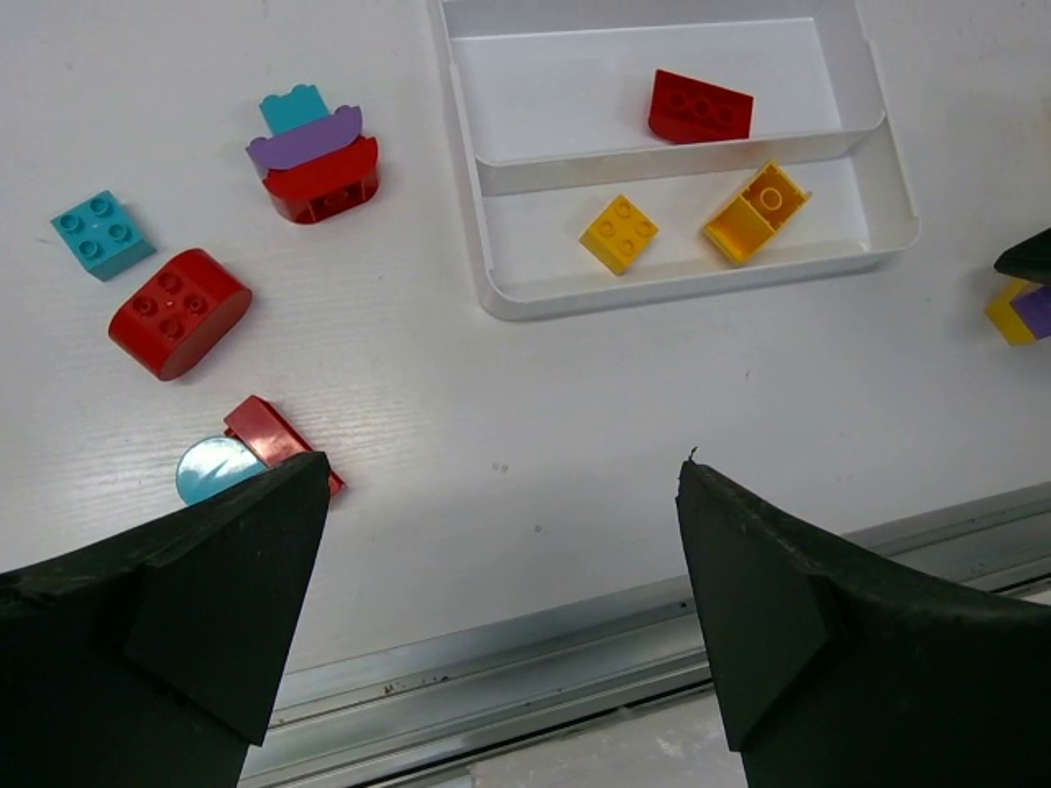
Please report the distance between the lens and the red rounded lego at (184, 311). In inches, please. The camera is 12.1 inches from the red rounded lego at (184, 311).
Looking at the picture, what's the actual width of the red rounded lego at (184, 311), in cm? roughly 4.2 centimeters
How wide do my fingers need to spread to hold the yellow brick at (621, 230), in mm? The yellow brick at (621, 230): about 37 millimeters.
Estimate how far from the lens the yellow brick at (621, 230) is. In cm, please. Roughly 37.2 centimeters.
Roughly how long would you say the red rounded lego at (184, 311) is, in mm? Best guess, 60 millimeters.
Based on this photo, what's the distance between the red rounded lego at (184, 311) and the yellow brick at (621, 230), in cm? Looks like 23.5 centimeters.
